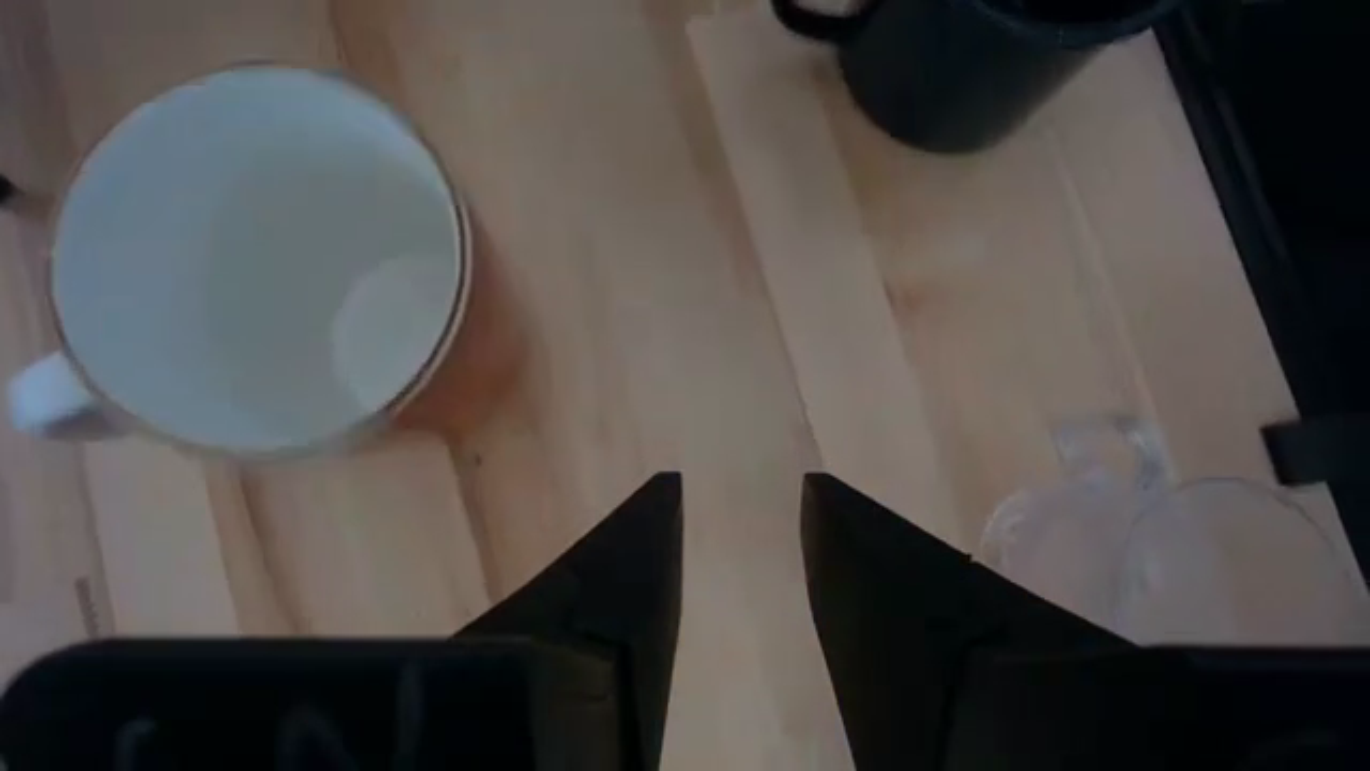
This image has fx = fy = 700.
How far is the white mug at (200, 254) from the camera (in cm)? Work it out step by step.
True span: about 9.2 cm
Edges: (55, 237), (469, 288)
Apparent span = sqrt((469 - 55)^2 + (288 - 237)^2) = 417 px
Depth = focal length * true span / apparent span = 700 * 9.2 / 417 = 15.4 cm
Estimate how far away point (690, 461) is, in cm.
27.0
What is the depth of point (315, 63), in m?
0.28
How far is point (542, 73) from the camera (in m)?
0.28
